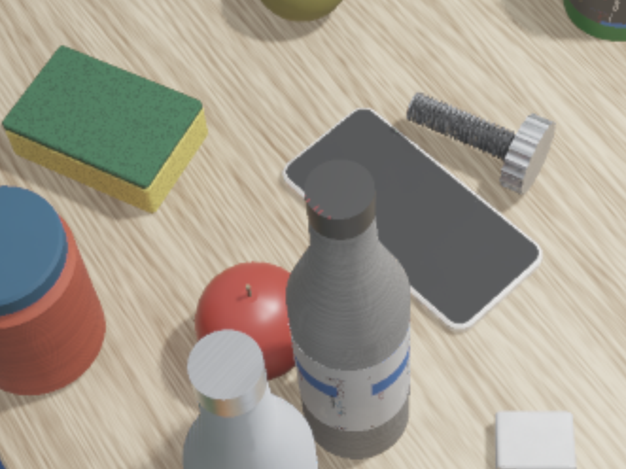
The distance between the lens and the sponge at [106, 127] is 846 millimeters.
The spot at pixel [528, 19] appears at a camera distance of 914 millimeters.
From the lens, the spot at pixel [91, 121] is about 848 millimeters away.
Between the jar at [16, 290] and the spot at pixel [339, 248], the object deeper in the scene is the jar at [16, 290].
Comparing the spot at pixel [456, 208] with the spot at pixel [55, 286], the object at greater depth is the spot at pixel [456, 208].
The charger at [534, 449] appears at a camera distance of 745 millimeters.
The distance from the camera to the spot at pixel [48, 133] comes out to 846 millimeters.
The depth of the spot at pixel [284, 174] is 853 millimeters.
